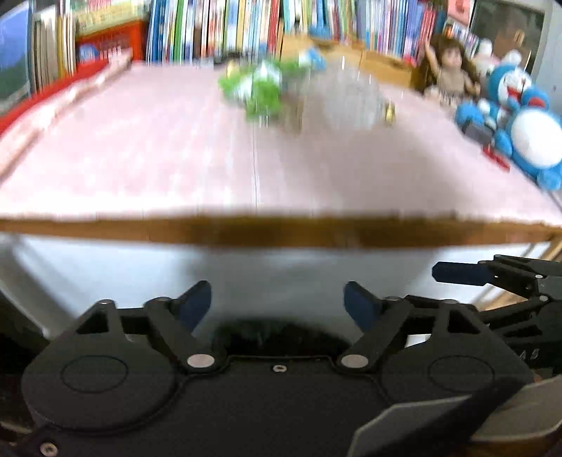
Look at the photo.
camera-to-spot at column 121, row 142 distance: 24 cm
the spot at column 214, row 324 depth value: 42 cm
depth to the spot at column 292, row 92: 27 cm
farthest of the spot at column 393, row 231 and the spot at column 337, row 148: the spot at column 337, row 148
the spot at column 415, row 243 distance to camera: 26 cm
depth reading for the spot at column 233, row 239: 21 cm
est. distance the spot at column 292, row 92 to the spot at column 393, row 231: 19 cm
